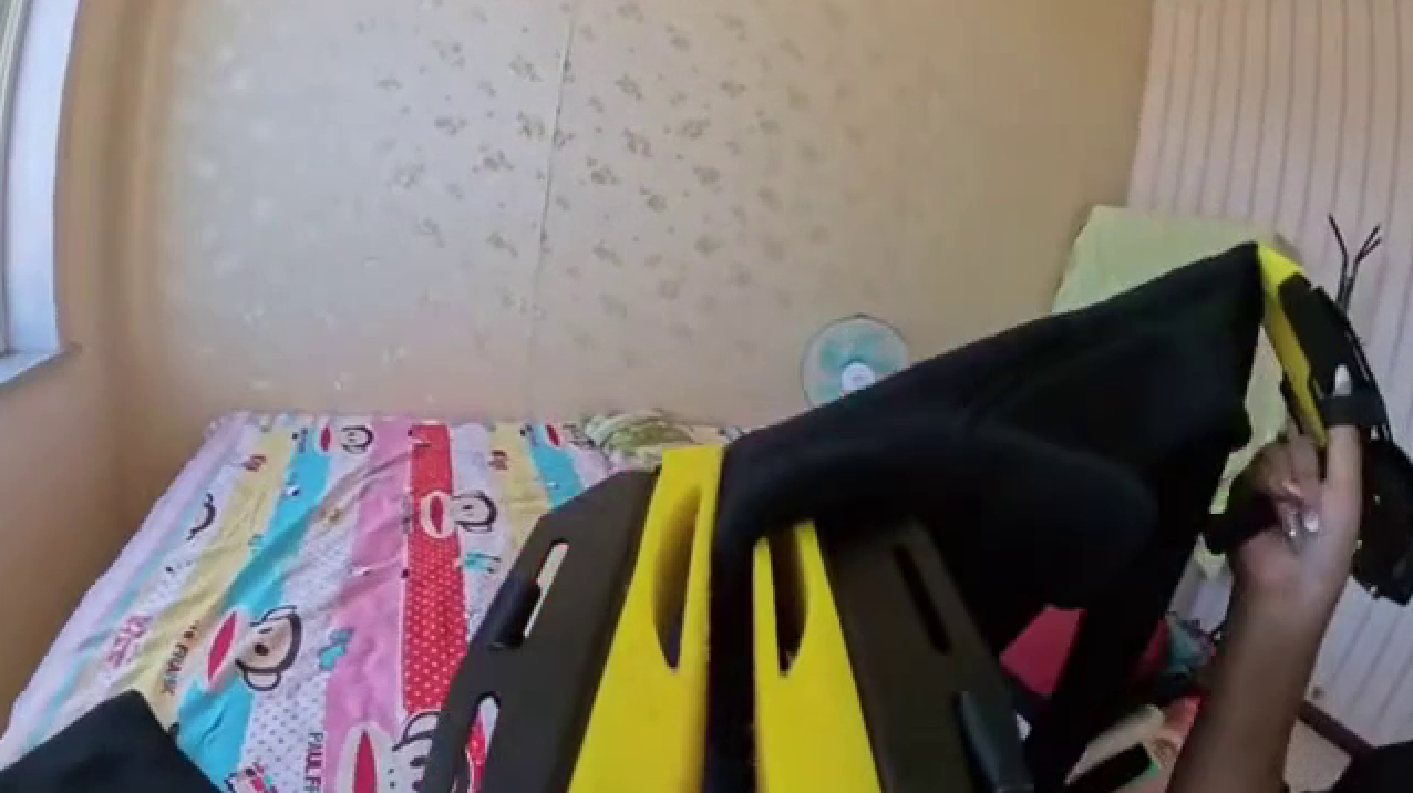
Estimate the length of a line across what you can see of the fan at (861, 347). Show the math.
Physical size ~ 35.3 cm
Edge pixels: (802, 376), (896, 332)
Size in the image = sqrt((896 - 802)**2 + (376 - 332)**2) = 104 px
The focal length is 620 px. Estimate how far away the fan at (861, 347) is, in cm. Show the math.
Depth = focal length * physical size / size in the image = 620 * 35.3 / 104 = 210.4 cm
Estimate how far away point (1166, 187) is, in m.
2.418
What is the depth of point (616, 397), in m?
2.087
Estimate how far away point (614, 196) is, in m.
1.833
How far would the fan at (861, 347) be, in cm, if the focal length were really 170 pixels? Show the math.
Depth = focal length * physical size / size in the image = 170 * 35.3 / 104 = 57.7 cm
